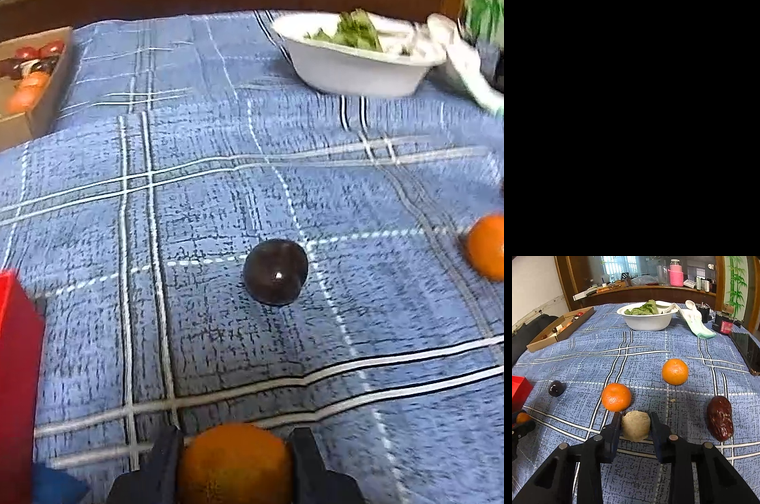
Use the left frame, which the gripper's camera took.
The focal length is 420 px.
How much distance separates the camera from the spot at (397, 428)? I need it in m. about 0.13 metres
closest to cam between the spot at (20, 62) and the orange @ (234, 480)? the orange @ (234, 480)
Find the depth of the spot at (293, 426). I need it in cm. about 13 centimetres
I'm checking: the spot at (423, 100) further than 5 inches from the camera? yep
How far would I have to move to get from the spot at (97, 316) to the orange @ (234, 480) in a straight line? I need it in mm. about 102 millimetres
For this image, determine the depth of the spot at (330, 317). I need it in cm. about 17 centimetres
